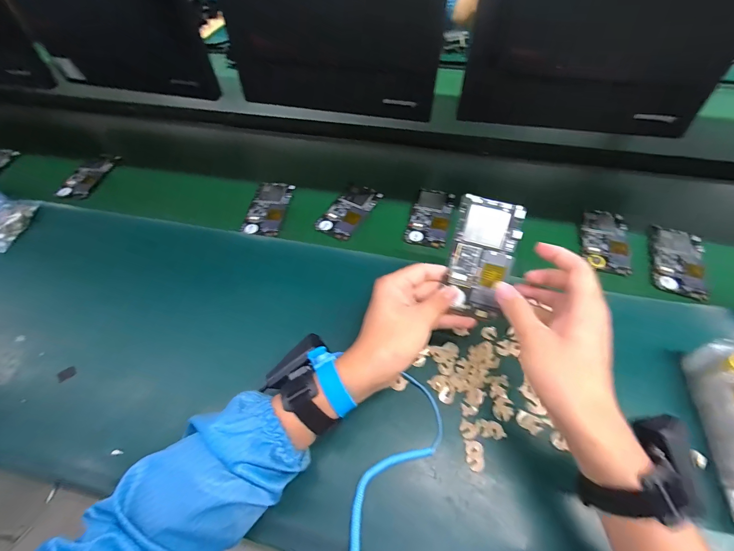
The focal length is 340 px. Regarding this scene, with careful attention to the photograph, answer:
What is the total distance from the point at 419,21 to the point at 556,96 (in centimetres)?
25.1

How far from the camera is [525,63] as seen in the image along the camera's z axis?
1.714 ft

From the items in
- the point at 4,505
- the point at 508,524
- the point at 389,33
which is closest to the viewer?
the point at 508,524

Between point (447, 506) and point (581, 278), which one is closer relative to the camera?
point (581, 278)

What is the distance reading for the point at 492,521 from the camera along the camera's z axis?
332 millimetres

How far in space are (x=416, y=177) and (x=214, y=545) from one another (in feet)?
2.665

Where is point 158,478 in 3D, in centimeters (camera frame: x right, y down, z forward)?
(-18.3, 17.8, 29.8)

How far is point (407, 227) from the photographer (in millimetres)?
548

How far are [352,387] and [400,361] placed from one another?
5.3cm

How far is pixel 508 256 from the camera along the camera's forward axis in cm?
36.2

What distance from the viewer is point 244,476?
293 millimetres

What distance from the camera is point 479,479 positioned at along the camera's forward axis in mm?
349

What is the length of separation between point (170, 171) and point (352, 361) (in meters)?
0.713

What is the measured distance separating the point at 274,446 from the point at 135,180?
68.2cm

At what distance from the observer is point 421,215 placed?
565 mm

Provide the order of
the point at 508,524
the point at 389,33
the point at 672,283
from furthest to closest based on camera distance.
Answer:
1. the point at 389,33
2. the point at 672,283
3. the point at 508,524

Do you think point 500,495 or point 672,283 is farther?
point 672,283

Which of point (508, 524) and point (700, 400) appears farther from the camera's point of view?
point (700, 400)

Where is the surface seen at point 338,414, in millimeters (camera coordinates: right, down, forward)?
(-28, 137, 335)

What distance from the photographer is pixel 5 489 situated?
0.905 metres

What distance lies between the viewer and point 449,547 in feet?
1.062

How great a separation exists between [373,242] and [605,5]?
454 mm

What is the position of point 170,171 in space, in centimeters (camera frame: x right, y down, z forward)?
(-45.4, -24.0, 78.6)
